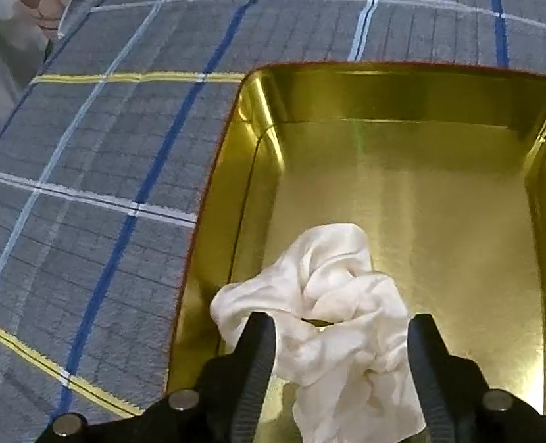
Q1. The surface at (343, 420) is further than the surface at (491, 405) by how much? (Unit: centimeters) Digits only.
A1. 6.6

Q2. Is it the case that the surface at (212, 1) is closer to the camera than the surface at (341, 175)?
A2. No

Q3. Which is nearer to the camera, would you say: the surface at (299, 390) or the surface at (465, 380)?
A3. surface at (465, 380)

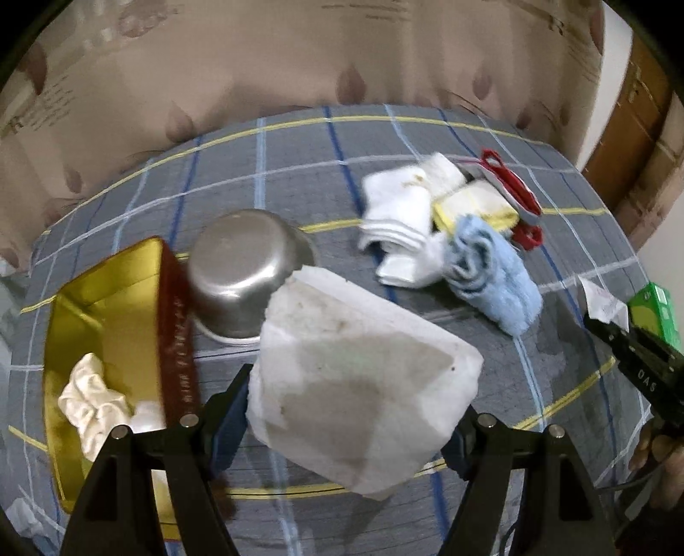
Q4. The surface at (198, 114) is further than the surface at (511, 208) by how much? (Unit: centimeters) Digits only.
A4. 11.7

Q5. Is it the case that the surface at (311, 505) is closer to the camera than the surface at (114, 332)?
A5. Yes

Q6. Which is nearer to the camera, would you say: the surface at (270, 376) or the surface at (314, 517)?
A6. surface at (270, 376)

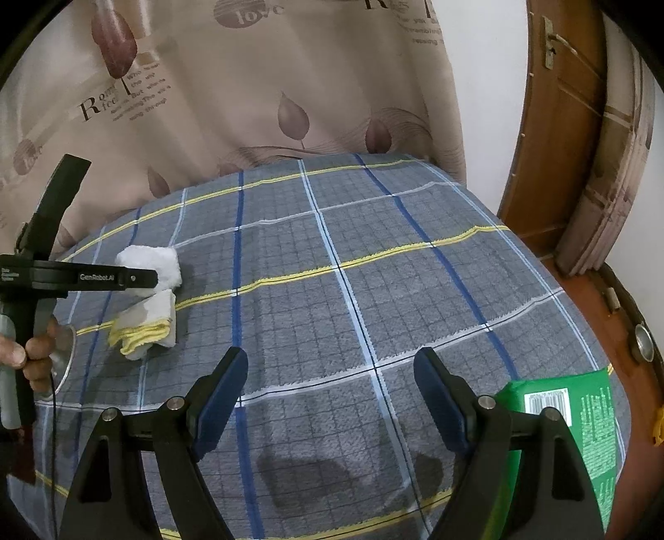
Q7. The surface at (184, 223) is further than the surface at (211, 364) by how much? (Unit: centimeters) Digits only.
A7. 14.9

Q8. Is it the case that the surface at (240, 475) is closer to the camera than the surface at (267, 173)?
A8. Yes

Q9. Which is nearer to the camera, would you say: the surface at (369, 456) or the surface at (350, 180)?
A9. surface at (369, 456)

